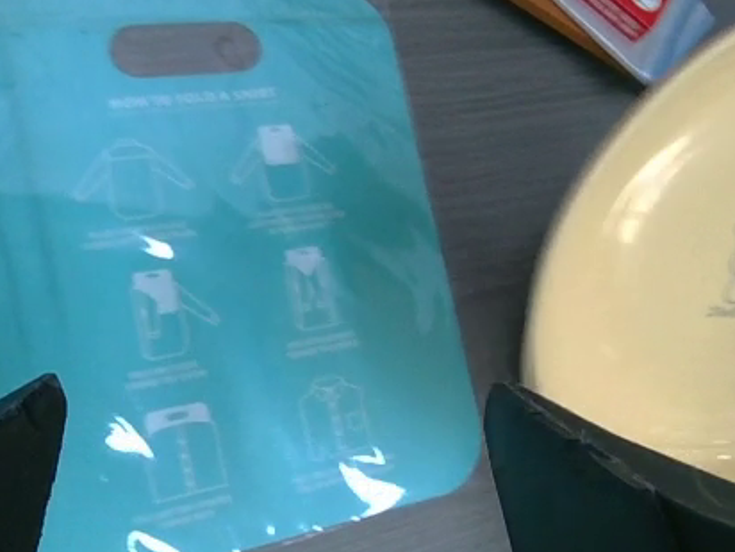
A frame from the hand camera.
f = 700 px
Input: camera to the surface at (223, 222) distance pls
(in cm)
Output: 37cm.
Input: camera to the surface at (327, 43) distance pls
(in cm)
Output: 41cm.
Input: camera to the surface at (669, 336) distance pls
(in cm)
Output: 27cm.
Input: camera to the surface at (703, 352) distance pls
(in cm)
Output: 27cm.
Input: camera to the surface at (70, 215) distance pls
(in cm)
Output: 34cm.
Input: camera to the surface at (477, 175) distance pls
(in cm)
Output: 43cm.
